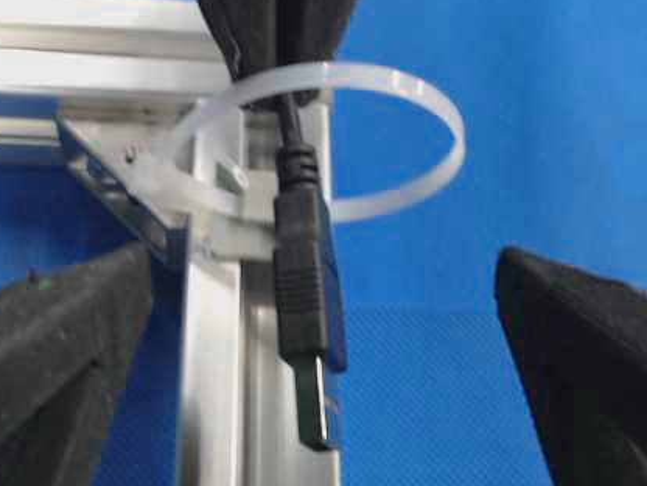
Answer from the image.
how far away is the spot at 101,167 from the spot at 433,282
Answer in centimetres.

7.9 cm

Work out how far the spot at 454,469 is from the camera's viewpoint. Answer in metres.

0.207 m

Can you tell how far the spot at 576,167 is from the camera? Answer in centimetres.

25.2 cm

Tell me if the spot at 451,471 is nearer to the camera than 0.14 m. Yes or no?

no

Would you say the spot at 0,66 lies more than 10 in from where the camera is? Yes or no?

no

